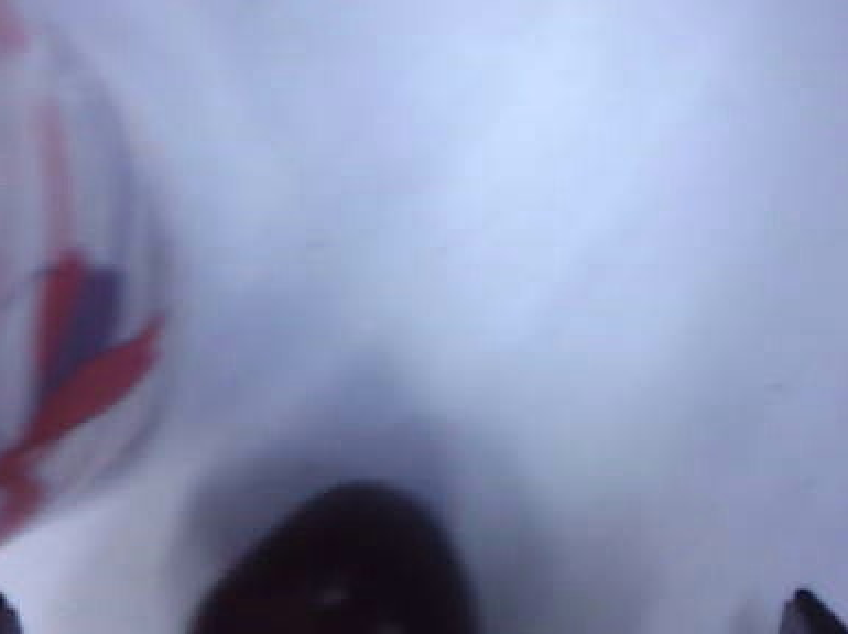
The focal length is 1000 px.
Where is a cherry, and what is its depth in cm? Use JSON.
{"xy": [333, 610], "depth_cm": 10.0}
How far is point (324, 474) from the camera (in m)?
0.123
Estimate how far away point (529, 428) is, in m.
0.122
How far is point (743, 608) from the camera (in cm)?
12.0
